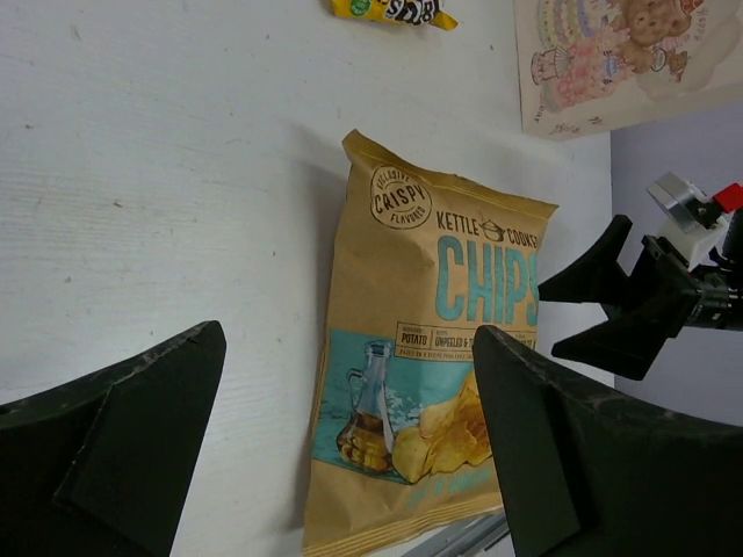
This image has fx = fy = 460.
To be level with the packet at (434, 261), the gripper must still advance 11 centimetres.
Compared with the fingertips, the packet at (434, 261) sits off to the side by 5 centimetres right.
